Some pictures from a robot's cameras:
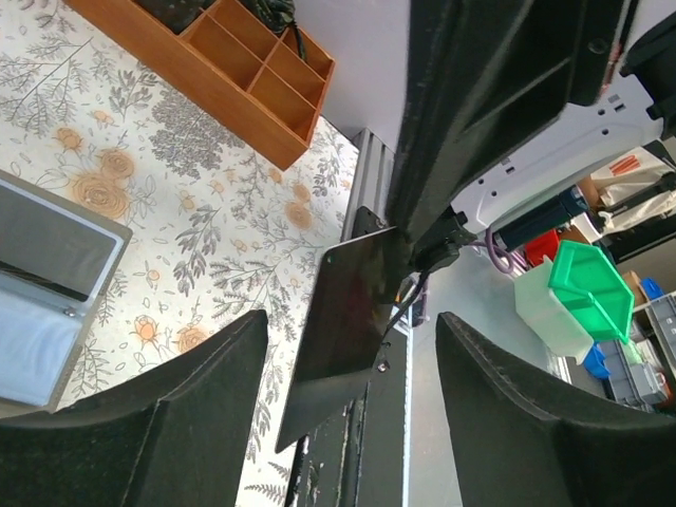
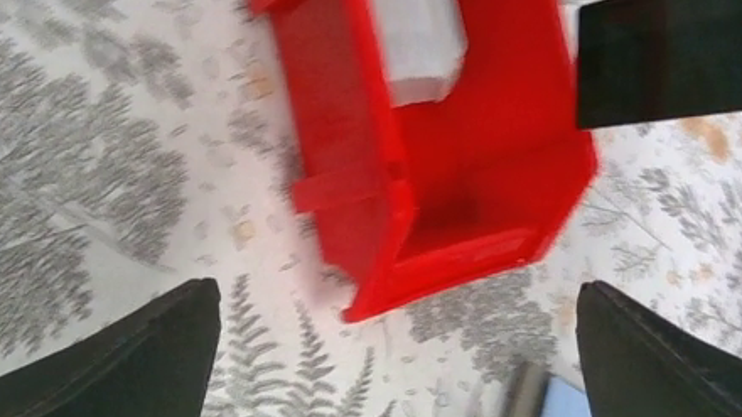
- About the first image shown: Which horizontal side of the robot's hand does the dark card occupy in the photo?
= left
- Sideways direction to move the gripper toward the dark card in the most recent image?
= right
